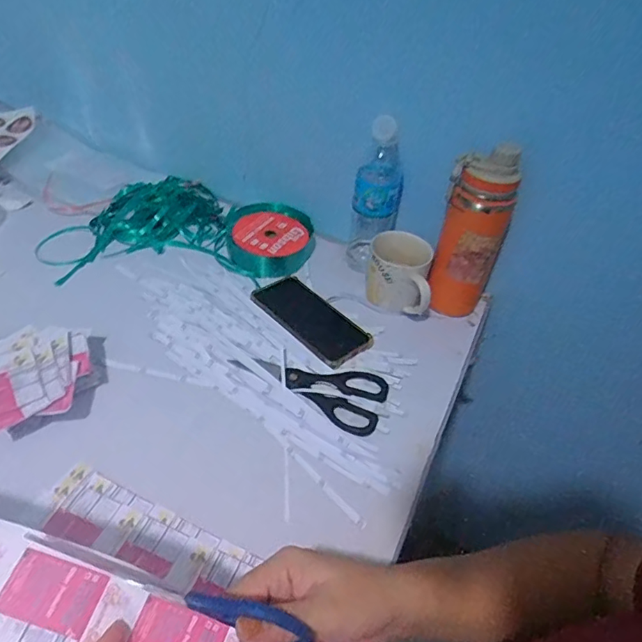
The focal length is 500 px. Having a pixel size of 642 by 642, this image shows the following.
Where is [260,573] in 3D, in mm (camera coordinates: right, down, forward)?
(-40, 166, 327)

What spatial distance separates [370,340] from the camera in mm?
650

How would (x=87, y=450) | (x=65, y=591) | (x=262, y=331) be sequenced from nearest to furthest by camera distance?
1. (x=65, y=591)
2. (x=87, y=450)
3. (x=262, y=331)

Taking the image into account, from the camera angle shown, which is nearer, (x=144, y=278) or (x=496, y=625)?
(x=496, y=625)

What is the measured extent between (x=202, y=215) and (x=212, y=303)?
0.211 meters

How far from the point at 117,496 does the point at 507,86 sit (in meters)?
0.534

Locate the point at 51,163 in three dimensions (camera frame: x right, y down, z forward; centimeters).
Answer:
(-49.7, -29.0, 91.4)

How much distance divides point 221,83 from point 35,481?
2.031ft

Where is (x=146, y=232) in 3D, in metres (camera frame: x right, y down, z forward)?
(-0.274, -0.138, 0.779)

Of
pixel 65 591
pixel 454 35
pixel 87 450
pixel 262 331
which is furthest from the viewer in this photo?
pixel 262 331

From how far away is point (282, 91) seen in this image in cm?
72.4

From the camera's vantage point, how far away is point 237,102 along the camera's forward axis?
78.8 centimetres

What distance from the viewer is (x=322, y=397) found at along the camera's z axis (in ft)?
1.896

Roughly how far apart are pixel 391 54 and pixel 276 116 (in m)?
0.277

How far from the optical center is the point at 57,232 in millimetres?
777

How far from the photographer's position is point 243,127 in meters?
0.817

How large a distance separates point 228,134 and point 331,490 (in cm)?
61.9

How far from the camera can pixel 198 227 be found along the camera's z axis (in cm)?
80.2

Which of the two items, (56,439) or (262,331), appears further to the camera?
(262,331)

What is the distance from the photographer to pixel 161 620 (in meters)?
0.283

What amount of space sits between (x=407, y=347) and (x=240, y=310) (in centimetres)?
23.1

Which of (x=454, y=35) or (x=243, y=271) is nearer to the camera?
(x=454, y=35)

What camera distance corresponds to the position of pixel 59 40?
0.882 meters
